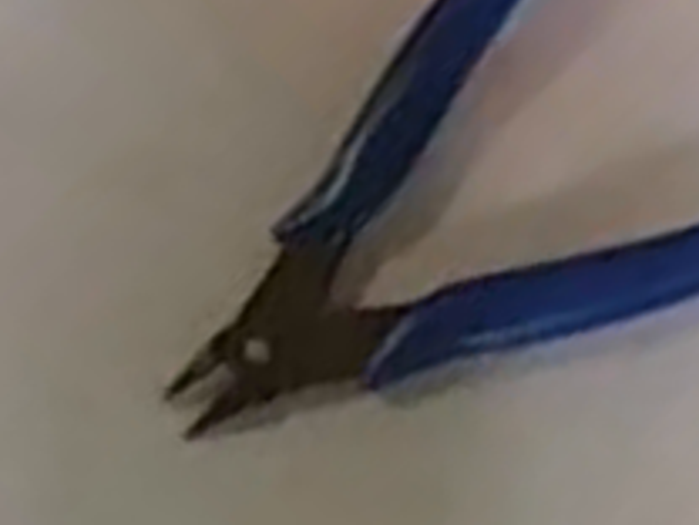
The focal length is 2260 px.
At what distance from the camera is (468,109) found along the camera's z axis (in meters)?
0.421

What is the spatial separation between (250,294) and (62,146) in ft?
0.145

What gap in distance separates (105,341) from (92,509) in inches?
1.21

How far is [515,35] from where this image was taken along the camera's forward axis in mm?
424

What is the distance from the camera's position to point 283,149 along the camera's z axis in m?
0.417

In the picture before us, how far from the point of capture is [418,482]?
39.8 centimetres

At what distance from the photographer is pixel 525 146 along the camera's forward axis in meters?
0.417

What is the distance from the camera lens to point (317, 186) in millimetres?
415

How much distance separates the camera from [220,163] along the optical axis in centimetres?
41.7

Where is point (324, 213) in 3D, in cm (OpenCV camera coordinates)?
(-0.5, -0.9, 41.3)

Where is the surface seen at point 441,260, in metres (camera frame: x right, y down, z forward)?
(0.017, 0.000, 0.410)

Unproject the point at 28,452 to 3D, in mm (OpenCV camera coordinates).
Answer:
(-56, 34, 402)

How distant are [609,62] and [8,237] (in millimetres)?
115

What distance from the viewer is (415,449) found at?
40.0 centimetres

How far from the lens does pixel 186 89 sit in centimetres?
42.0
